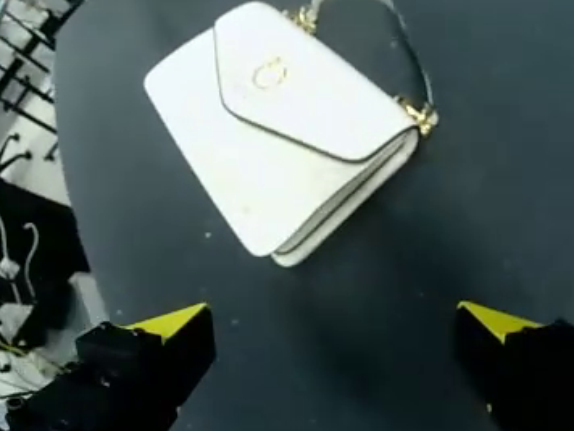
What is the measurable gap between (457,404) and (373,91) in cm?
22.3

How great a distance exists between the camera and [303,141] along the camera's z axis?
207 mm

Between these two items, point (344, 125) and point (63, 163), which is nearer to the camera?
point (344, 125)

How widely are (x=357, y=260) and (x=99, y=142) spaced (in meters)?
0.323

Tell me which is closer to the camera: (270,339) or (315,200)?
(315,200)

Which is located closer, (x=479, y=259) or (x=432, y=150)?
(x=479, y=259)

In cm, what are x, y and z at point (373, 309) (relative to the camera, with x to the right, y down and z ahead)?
(5.8, 6.5, 22.4)

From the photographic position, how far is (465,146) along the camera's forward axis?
22.5 cm

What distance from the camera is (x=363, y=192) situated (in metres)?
0.231

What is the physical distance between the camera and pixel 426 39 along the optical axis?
0.833ft

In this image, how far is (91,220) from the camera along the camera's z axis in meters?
0.334

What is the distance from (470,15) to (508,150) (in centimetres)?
14.3

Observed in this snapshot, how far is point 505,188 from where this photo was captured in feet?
0.686

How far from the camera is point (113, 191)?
1.084 ft

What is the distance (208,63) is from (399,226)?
193mm

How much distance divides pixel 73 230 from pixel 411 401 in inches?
46.05

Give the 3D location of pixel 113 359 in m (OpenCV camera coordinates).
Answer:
(-0.041, 0.034, 0.068)

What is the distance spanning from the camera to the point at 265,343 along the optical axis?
0.799ft

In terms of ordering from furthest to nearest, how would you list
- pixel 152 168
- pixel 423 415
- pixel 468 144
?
pixel 152 168, pixel 468 144, pixel 423 415

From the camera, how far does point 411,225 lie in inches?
8.95

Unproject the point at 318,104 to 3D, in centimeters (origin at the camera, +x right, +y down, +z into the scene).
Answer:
(1.9, -7.2, 21.2)

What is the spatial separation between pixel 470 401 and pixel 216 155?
24.4 cm

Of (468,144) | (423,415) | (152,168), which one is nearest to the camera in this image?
(423,415)
